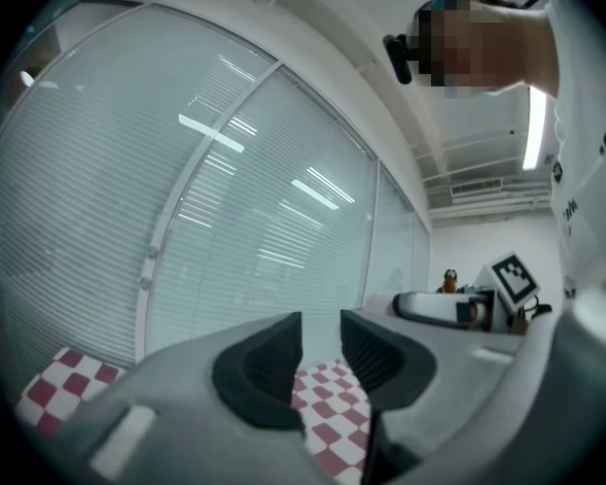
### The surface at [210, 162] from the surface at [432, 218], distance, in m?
4.085

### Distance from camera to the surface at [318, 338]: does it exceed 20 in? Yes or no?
Yes.

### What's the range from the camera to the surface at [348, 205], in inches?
41.0

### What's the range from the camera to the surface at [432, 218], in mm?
2861

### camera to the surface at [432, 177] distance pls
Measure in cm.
243.6

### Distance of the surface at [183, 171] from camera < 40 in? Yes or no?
Yes.

